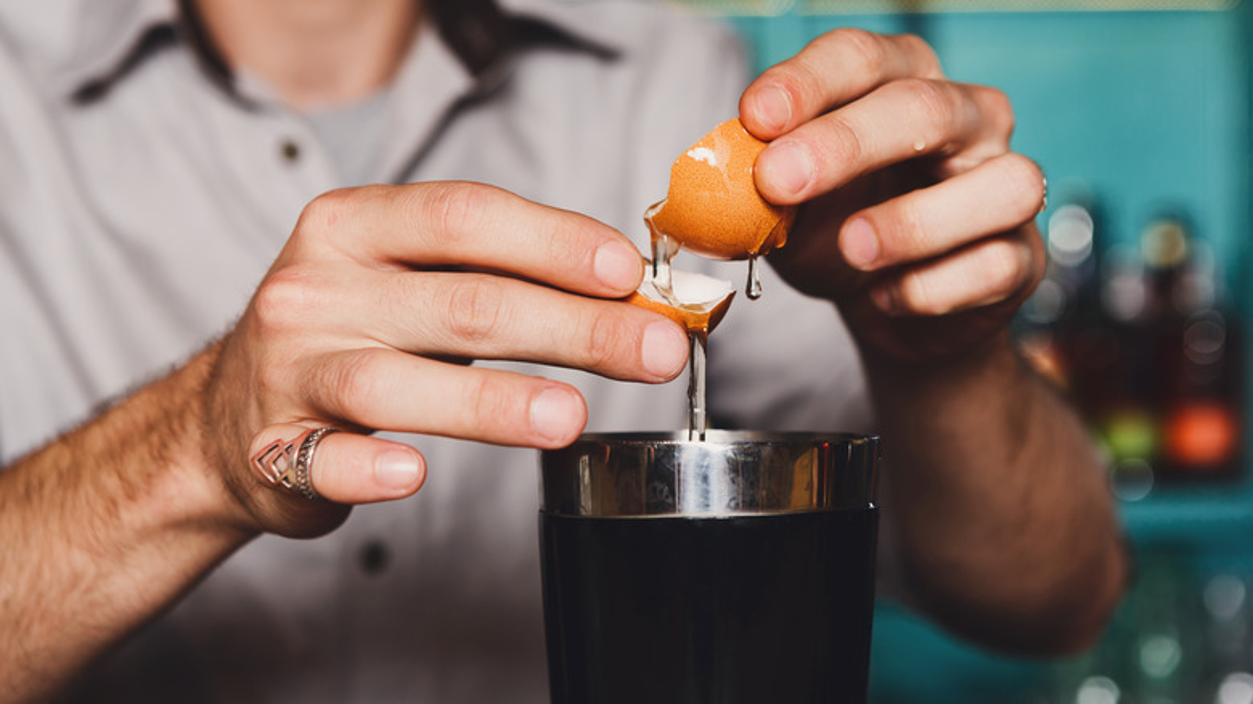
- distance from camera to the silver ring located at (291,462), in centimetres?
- 46.9 cm
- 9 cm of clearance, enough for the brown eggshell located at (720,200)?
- yes
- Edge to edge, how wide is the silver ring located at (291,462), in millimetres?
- 20 mm
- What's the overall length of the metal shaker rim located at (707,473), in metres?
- 0.085 m
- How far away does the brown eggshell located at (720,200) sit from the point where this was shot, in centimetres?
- 49.3 cm
